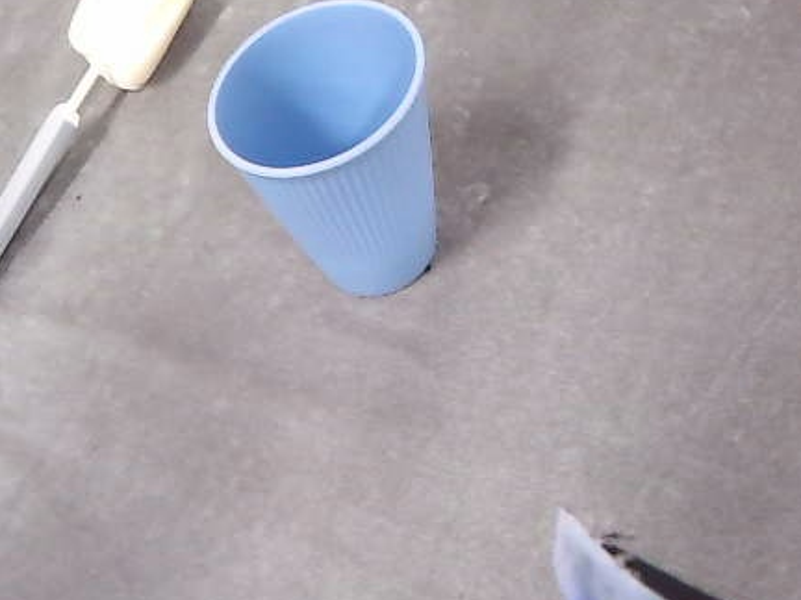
Question: Tell me the sideways distance I'd have to cover to line up with the handle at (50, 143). In cm, please.
Answer: 13.2 left

Question: Tell me the sideways distance I'd have to cover to line up with the cup. In cm, please.
Answer: 1.9 right

Question: How far forward, along the gripper's axis, is the handle from the tips of the jaws? In cm, please. Number only.
Answer: 39.6

Question: Along the gripper's pointing direction, how far is the fingertip plane from the cup? In cm, please. Number only.
Answer: 26.7

